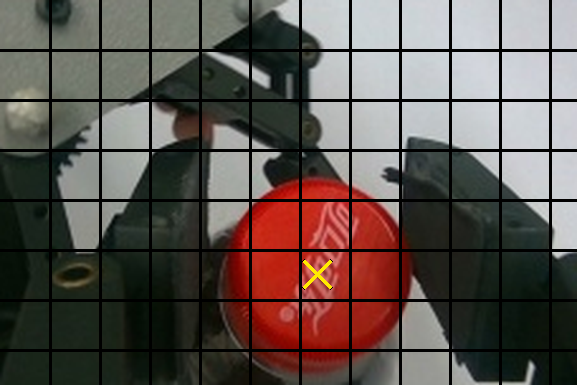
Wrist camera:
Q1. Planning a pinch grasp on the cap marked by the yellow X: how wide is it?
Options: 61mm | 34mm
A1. 34mm

